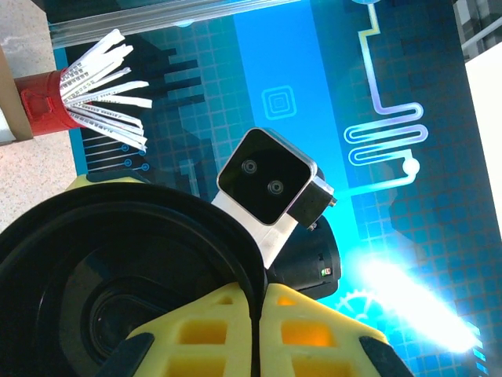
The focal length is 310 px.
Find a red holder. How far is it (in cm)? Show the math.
Location: (48, 115)
Opposite edges: (38, 75), (56, 131)
Apparent span = √((56 - 38)² + (131 - 75)²) = 59 px
Actual span ≈ 8.5 cm
Distance from the camera = focal length × actual span / apparent span = 310 × 8.5 / 59 = 44.7 cm
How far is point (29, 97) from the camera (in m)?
0.44
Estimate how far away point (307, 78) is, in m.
0.74
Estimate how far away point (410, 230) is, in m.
0.74
